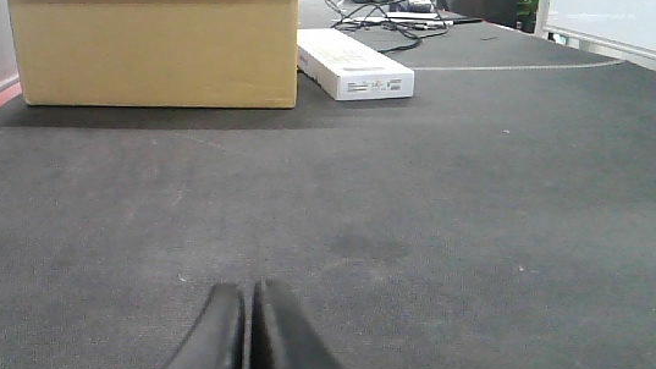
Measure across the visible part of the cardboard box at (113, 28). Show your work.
Actual span ≈ 43.6 cm
Opposite edges: (12, 28), (296, 28)
Apparent span = 296 - 12 = 284 px
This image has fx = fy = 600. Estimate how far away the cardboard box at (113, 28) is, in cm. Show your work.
Distance from the camera = focal length × actual span / apparent span = 600 × 43.6 / 284 = 92.1 cm
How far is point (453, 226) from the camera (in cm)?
56.5
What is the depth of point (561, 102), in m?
1.003
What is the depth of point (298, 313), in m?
0.099
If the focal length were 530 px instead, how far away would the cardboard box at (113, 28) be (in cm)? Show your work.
Distance from the camera = focal length × actual span / apparent span = 530 × 43.6 / 284 = 81.4 cm
